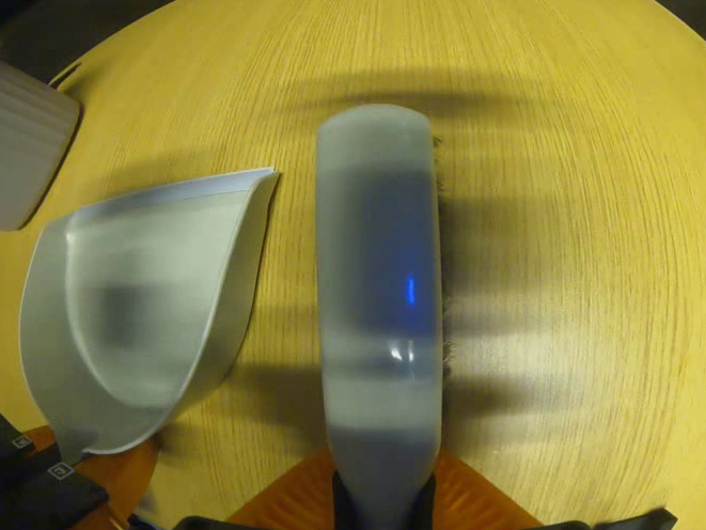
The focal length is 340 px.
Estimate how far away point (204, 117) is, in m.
0.17
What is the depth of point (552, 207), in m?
0.13
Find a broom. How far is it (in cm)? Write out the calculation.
Location: (380, 297)
Endpoints: (321, 383), (442, 379)
Span in the image = sqrt((442 - 321)^2 + (383 - 379)^2) = 121 px
Physical span: about 3.8 cm
Depth = focal length * physical span / span in the image = 340 * 3.8 / 121 = 10.7 cm
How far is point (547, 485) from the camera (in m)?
0.13
